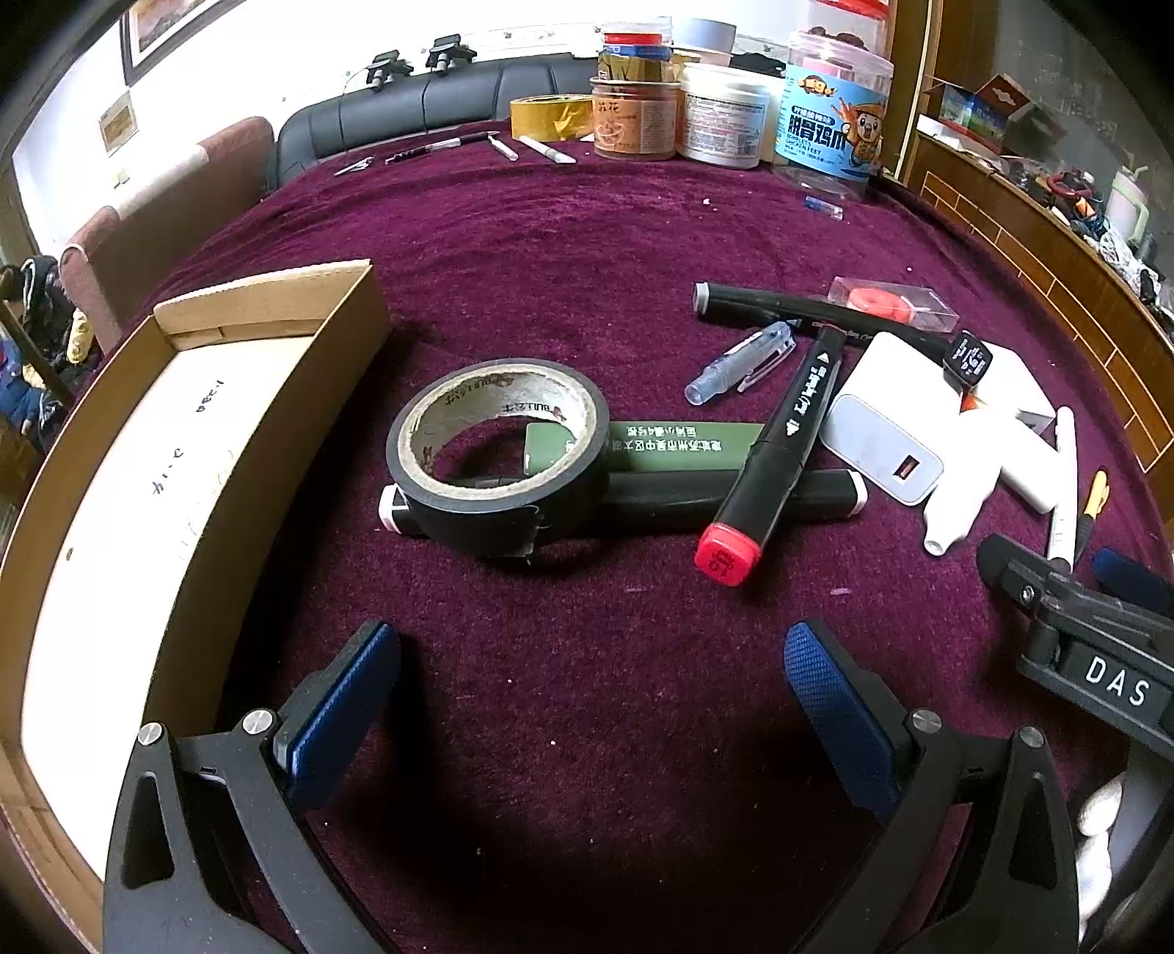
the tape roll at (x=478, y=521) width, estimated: 5.3 cm
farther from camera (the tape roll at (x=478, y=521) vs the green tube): the green tube
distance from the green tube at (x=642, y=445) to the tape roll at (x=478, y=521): 5.5 cm
